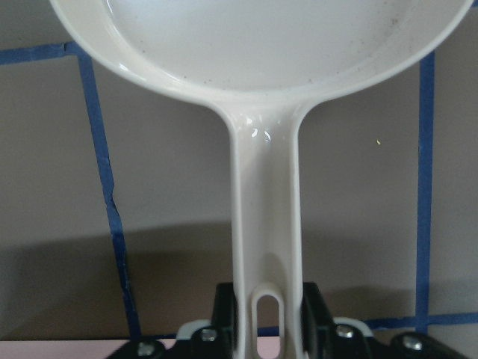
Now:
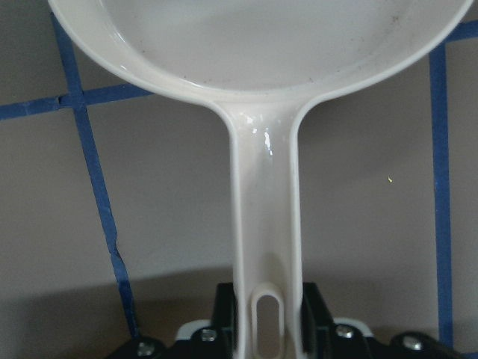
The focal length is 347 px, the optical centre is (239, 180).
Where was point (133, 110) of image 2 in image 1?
hidden
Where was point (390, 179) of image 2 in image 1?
[380, 143]
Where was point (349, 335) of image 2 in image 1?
on the gripper
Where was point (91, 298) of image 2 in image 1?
[84, 249]
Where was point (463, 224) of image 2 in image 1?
[444, 190]
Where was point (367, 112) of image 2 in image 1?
hidden
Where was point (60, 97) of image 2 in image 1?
[65, 44]
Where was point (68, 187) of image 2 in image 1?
[68, 135]
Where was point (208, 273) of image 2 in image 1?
[201, 227]
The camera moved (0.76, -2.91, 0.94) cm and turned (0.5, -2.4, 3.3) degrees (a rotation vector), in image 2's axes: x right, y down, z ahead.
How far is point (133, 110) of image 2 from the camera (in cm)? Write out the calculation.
In image 1: hidden, so can't triangulate
Depth ≈ 23.7 cm
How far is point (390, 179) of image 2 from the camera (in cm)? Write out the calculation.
In image 1: (380, 143)
Lens distortion: small
Without the rotation = (380, 143) rotated by (-0.5, 2.4, -3.3) degrees = (395, 137)
Parallax in y = 137 − 179 = -42 px
Pixels from centre = 137 − 180 = -43 px
Depth = (focal length × move down − pixels from centre × move ahead) / parallax = (347 × (-2.91) − (-43) × 0.94) / (-42) = (-1009.77 − (-40.42)) / (-42) = -969.35 / (-42) = 23.1 cm
